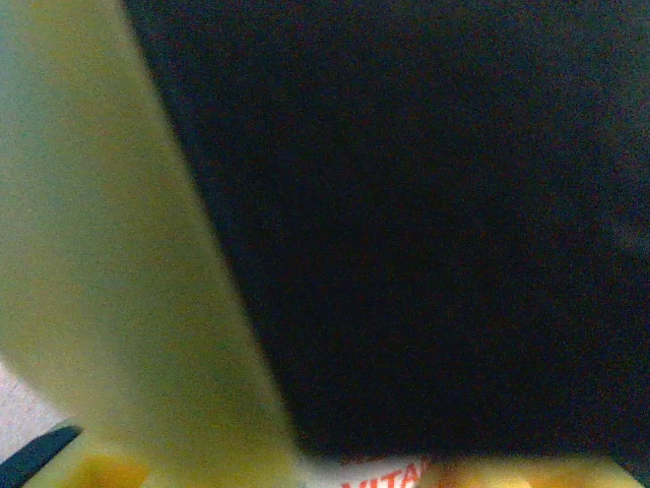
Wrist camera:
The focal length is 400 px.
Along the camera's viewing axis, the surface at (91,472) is 58 millimeters out.
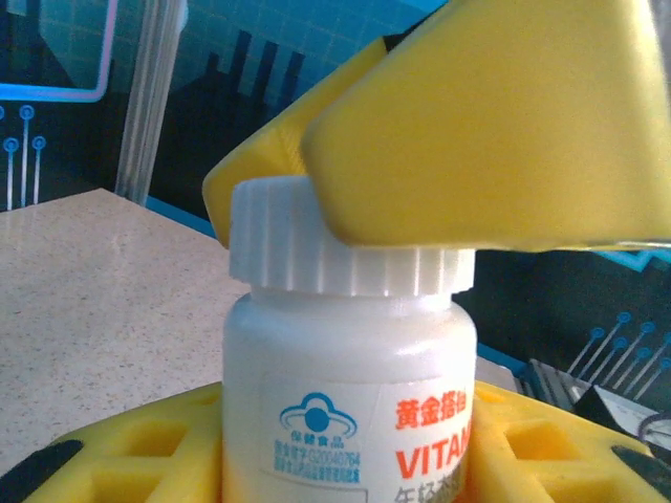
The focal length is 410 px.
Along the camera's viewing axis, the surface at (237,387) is 61 millimeters out.
